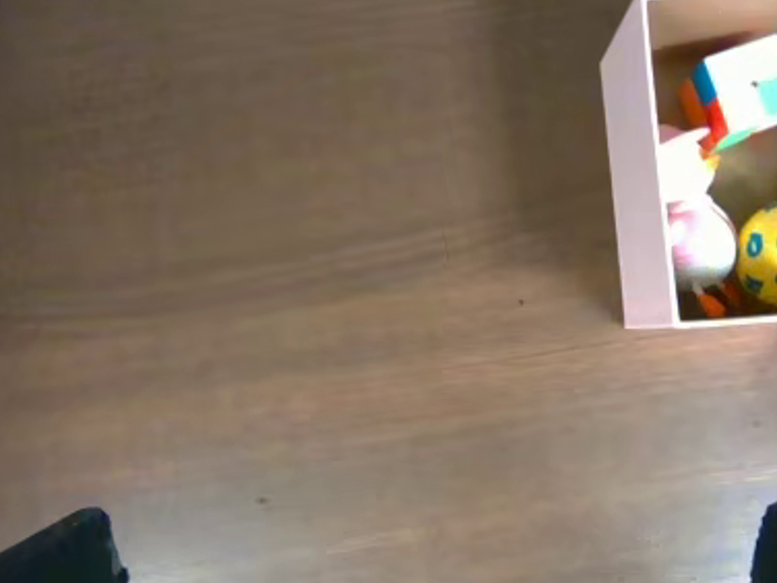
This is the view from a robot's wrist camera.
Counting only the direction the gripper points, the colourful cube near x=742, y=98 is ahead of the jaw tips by 0.352 m.
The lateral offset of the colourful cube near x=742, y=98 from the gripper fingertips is 0.182 m right.
